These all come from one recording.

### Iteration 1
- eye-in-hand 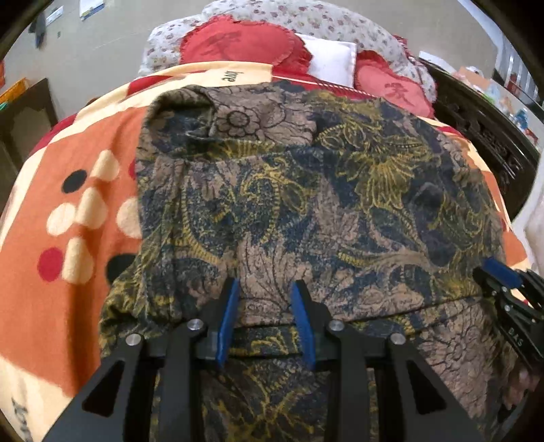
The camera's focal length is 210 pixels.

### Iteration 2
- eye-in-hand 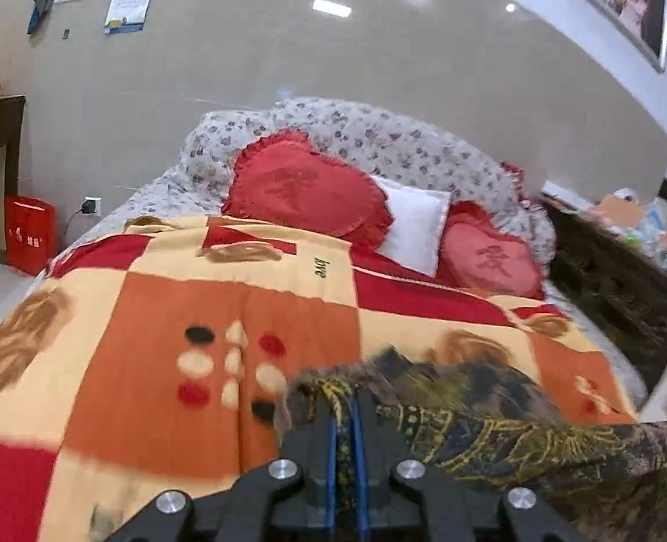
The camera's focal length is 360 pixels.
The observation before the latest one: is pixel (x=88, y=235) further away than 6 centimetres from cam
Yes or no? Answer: Yes
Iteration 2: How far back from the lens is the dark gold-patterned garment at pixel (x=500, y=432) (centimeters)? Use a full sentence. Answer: Relative to the camera, the dark gold-patterned garment at pixel (x=500, y=432) sits at a depth of 12.1 centimetres.
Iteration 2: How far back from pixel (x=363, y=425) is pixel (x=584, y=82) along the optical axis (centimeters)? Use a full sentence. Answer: Taking pixel (x=363, y=425) as the reference, pixel (x=584, y=82) is farther away by 115.5 centimetres.
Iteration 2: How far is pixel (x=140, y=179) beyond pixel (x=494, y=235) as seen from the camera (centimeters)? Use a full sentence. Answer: From the camera, pixel (x=140, y=179) is more distant than pixel (x=494, y=235) by 17.0 centimetres.
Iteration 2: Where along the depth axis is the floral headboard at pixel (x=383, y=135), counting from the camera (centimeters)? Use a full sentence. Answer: Looking through the camera, the floral headboard at pixel (x=383, y=135) is about 105.4 centimetres away.
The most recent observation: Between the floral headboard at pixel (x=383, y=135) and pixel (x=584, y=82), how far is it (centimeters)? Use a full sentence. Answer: Going straight from pixel (x=584, y=82) to the floral headboard at pixel (x=383, y=135) covers 120.0 centimetres.
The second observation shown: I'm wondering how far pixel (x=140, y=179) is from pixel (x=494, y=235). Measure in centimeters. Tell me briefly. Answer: Between pixel (x=494, y=235) and pixel (x=140, y=179), the distance is 135.6 centimetres.
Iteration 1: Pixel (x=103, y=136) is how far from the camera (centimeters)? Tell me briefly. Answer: Along the camera's viewing axis, pixel (x=103, y=136) is 14.6 centimetres out.
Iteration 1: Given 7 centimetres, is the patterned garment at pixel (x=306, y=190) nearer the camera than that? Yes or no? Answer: No
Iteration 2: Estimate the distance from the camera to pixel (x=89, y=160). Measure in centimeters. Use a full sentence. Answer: Relative to the camera, pixel (x=89, y=160) sits at a depth of 120.7 centimetres.
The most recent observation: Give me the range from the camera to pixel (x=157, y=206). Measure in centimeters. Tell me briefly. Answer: The camera sees pixel (x=157, y=206) at a depth of 84.9 centimetres.
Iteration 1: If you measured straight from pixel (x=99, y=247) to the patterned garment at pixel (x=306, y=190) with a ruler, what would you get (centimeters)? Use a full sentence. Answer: Pixel (x=99, y=247) and the patterned garment at pixel (x=306, y=190) sit about 14.9 centimetres from each other.
